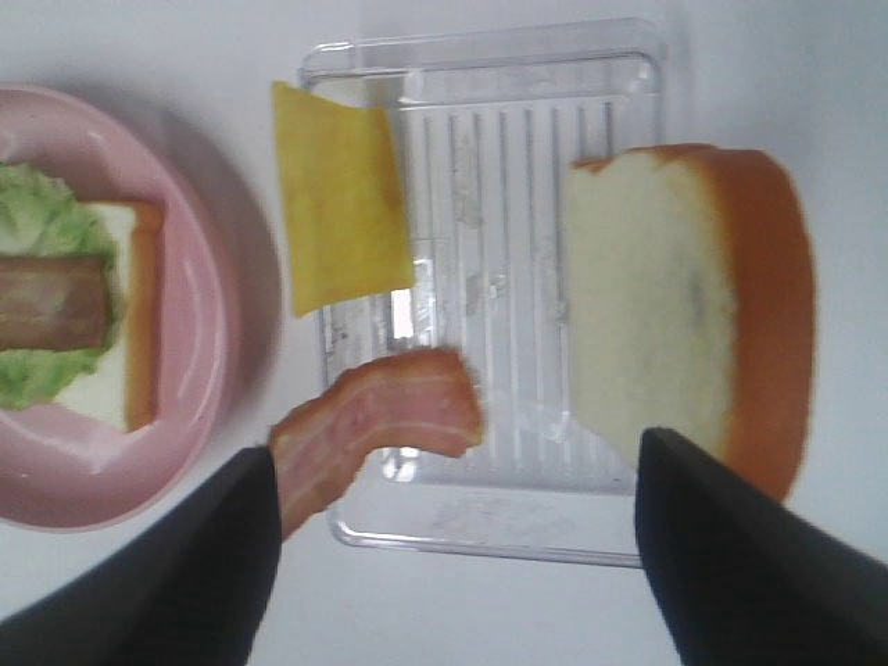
Sideways, where's the plate at pixel x=72, y=475 compared to the fingertips?
left: 7.2 in
My fingers vs the bread at pixel x=691, y=274: how far apart, left to right?
right: 2.5 in
In the gripper's own coordinates, how far up or down is the bread at pixel x=691, y=274 from its approach axis?
up: 0.7 in
Tell me whether the jaws would still fall short of the bread at pixel x=691, y=274 once pushed 2 in along their axis. Yes or no?
yes
Would the plate at pixel x=72, y=475 remain out ahead of the end effector after it moves 3 in forward? Yes or no?
yes
